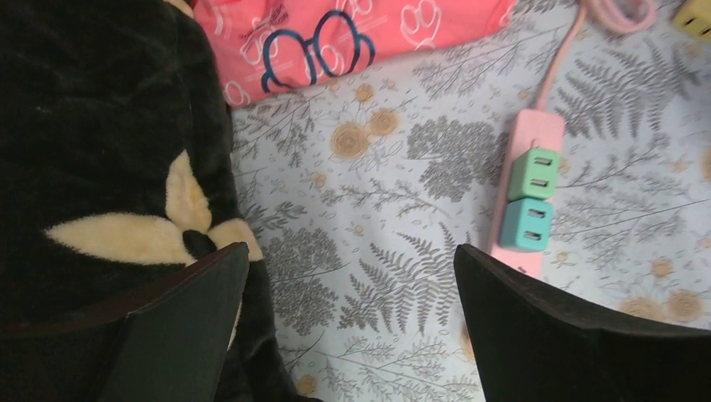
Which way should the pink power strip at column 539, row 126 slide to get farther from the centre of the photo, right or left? right
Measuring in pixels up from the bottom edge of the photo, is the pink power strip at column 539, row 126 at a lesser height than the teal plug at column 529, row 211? no
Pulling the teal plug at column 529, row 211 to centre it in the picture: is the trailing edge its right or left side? right
